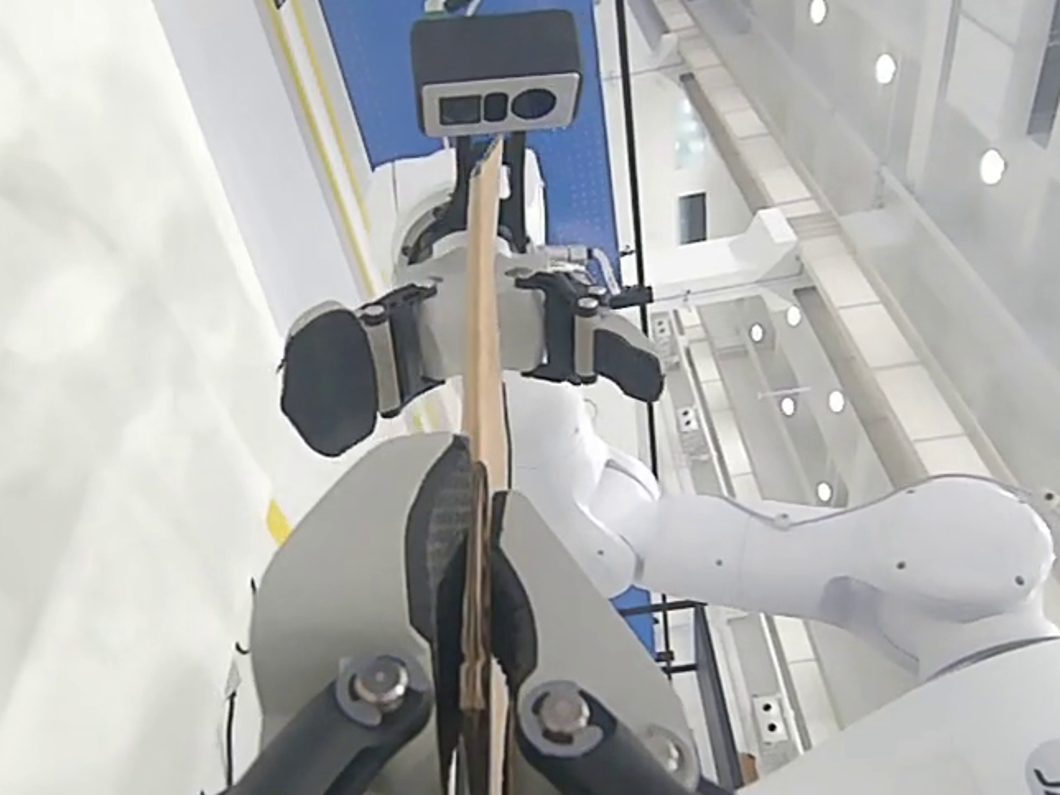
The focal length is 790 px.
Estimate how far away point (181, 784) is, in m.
0.440
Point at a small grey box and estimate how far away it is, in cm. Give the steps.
Location: (488, 69)
Endpoints: (415, 80), (581, 65)
Size in the image = √((581 - 415)² + (80 - 65)²) = 167 px
Physical size ≈ 6.2 cm
Distance from the camera = focal length × physical size / size in the image = 790 × 6.2 / 167 = 29.3 cm
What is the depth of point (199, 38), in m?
2.114
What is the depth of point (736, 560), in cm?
57.6
